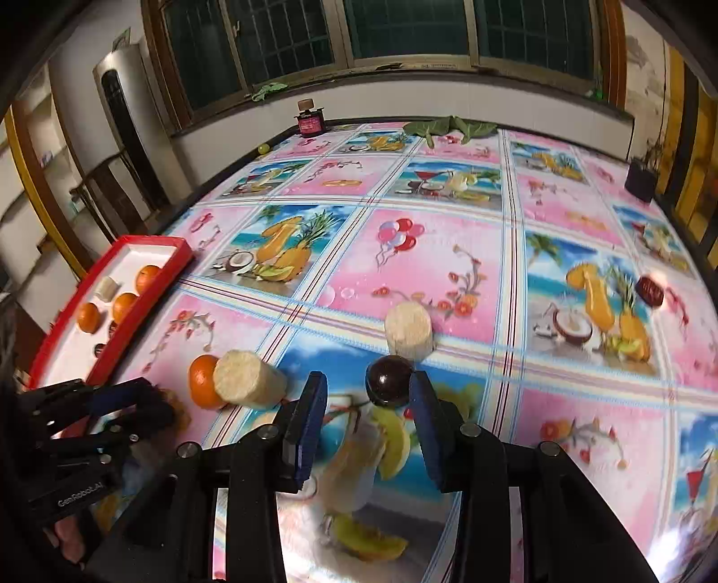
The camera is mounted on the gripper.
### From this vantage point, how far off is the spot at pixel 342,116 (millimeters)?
Maybe 1131mm.

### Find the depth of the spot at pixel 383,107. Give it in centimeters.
Maybe 104.8cm.

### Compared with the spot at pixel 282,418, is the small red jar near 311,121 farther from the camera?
yes

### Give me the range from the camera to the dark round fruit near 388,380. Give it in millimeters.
Maybe 135mm.

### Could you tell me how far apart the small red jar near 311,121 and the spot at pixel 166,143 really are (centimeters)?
It's about 167.7cm.

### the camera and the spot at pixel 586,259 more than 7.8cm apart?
yes

